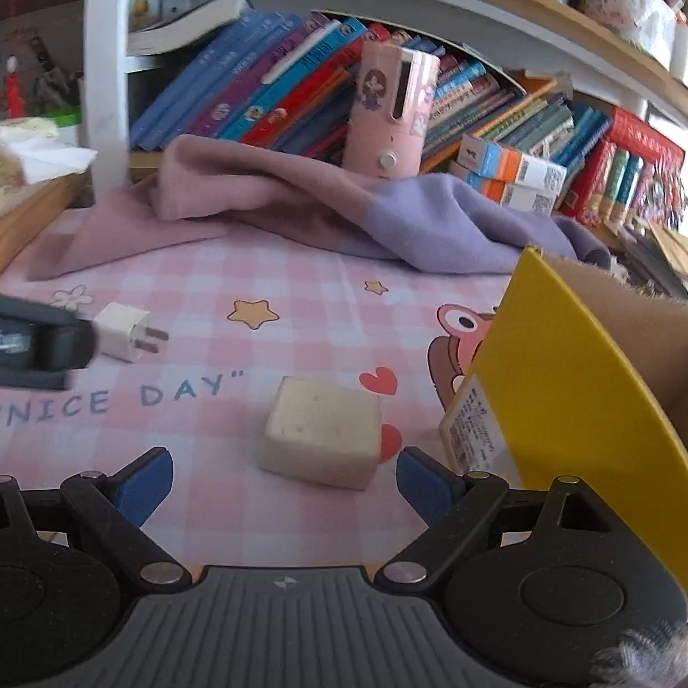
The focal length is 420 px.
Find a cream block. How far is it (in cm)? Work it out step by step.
Position in the image: (318, 435)
Edges: (267, 421), (381, 445)
Size in the image = √((381 − 267)² + (445 − 421)²) = 116 px
Actual size ≈ 5.3 cm
Distance from the camera = focal length × actual size / size in the image = 420 × 5.3 / 116 = 19.2 cm
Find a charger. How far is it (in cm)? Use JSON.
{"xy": [122, 331], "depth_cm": 23.1}
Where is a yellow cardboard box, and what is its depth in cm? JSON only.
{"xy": [573, 385], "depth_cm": 11.9}
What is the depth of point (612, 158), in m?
0.464
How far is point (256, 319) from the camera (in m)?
0.287
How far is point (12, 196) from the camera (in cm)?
27.9
